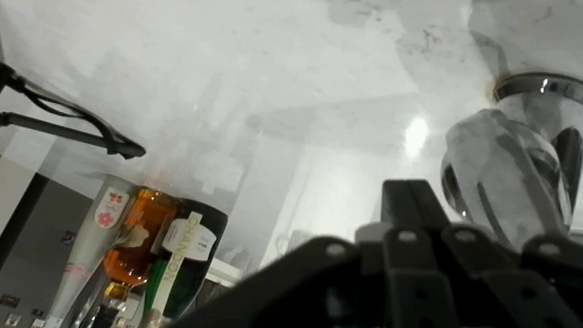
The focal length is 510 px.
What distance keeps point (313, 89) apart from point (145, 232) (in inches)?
25.12

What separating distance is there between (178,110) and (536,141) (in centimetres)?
34.4

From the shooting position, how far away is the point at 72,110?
57.4cm

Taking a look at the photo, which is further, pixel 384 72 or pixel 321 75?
pixel 321 75

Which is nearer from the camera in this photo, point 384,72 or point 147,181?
point 384,72

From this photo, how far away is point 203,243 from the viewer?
85.4 cm

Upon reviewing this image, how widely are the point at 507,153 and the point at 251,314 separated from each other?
0.116 metres

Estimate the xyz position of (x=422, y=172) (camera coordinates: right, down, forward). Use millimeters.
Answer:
(101, 7, 390)

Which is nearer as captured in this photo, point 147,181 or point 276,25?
point 276,25

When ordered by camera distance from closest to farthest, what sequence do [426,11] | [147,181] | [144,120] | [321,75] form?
[426,11], [321,75], [144,120], [147,181]

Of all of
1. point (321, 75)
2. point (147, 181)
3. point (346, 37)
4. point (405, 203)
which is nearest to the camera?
point (405, 203)

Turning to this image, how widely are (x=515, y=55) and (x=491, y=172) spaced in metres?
0.080

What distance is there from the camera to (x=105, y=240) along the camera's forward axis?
2.933 ft

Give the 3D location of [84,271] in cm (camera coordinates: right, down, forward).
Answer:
(-34.8, 18.1, 88.1)

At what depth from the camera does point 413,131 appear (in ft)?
1.084

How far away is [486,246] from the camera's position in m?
0.122

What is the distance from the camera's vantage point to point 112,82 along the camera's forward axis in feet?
1.500

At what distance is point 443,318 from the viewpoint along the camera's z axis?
0.090 m

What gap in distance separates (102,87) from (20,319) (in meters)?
2.517

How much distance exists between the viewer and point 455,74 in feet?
0.834

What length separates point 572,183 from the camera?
8.62 inches

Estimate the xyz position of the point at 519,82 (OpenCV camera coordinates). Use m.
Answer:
(0.107, -0.038, 0.237)

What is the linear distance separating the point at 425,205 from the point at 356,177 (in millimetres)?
314
